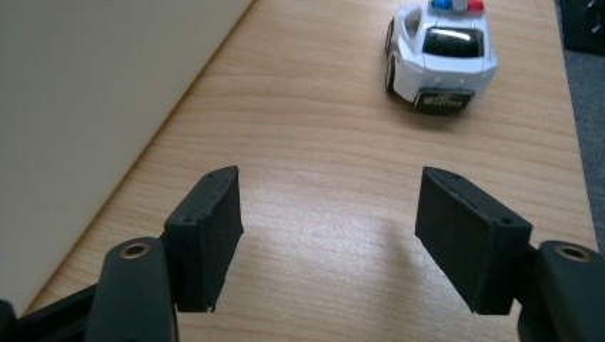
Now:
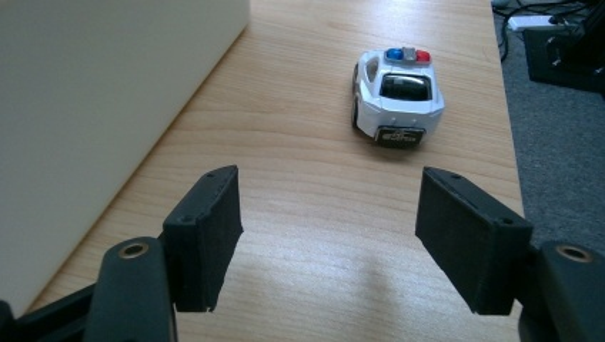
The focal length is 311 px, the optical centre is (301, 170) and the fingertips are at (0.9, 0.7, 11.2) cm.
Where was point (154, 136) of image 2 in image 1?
[168, 107]
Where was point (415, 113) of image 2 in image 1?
[464, 72]
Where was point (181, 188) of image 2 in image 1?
[200, 159]
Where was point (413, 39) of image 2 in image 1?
out of view
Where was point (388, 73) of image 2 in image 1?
[433, 26]
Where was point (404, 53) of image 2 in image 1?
[453, 2]
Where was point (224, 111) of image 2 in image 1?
[245, 76]
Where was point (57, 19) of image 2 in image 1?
out of view
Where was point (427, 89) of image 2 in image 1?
[478, 44]
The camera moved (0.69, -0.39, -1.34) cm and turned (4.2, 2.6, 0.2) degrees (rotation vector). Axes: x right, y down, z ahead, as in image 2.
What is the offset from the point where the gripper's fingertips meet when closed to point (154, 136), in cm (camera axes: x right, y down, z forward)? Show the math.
Match in image 1: (168, 107)
Lens distortion: small
Corrected for the turn = (168, 107) rotated by (-4.2, -2.6, -0.2) degrees = (153, 130)
Parallax in y = 130 - 136 = -6 px, too small to triangulate
Depth by eye ≈ 15.7 cm
Right of the camera = (x - centre x) × depth / focal length = (154 - 301) × 15.7 / 311 = -7.4 cm
Down from the camera = (y - centre y) × depth / focal length = (136 - 170) × 15.7 / 311 = -1.7 cm
Offset = (right, down, depth) - fingertips = (-7.4, -1.7, 15.7) - (0.9, 0.7, 11.2) = (-8.3, -2.4, 4.5) cm
Would the fingertips close on that exact spot? no
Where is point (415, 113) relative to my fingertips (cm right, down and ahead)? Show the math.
Match in image 1: (464, 72)
Lens distortion: small
Corrected for the turn = (464, 72) rotated by (-4.2, -2.6, -0.2) degrees = (443, 98)
Parallax in x = 443 - 415 = 28 px
Pixels from centre = 443 - 301 = 142 px
Depth = (focal length × move right - pixels from centre × move ahead) / parallax = (311 × 0.69 - 142 × (-1.34)) / 28 = (214.59 - (-190.28)) / 28 = 404.87 / 28 = 14.5 cm
Right of the camera = (x - centre x) × depth / focal length = (415 - 301) × 14.5 / 311 = 5.3 cm
Down from the camera = (y - centre y) × depth / focal length = (113 - 170) × 14.5 / 311 = -2.7 cm
Offset = (right, down, depth) - fingertips = (5.3, -2.7, 14.5) - (0.9, 0.7, 11.2) = (4.4, -3.4, 3.3) cm
Would the fingertips close on that exact spot? no
